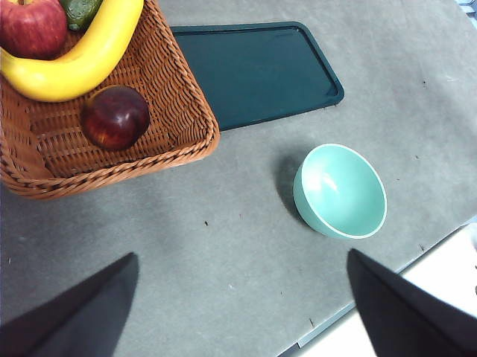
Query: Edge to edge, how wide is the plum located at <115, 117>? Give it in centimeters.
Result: 6.6
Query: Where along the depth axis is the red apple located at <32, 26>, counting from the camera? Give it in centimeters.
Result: 31.0
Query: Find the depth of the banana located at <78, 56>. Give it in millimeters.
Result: 336
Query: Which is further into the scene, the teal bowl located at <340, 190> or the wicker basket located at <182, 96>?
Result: teal bowl
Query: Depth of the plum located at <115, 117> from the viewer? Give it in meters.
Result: 0.312
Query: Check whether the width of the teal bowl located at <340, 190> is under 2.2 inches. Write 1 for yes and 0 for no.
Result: 0
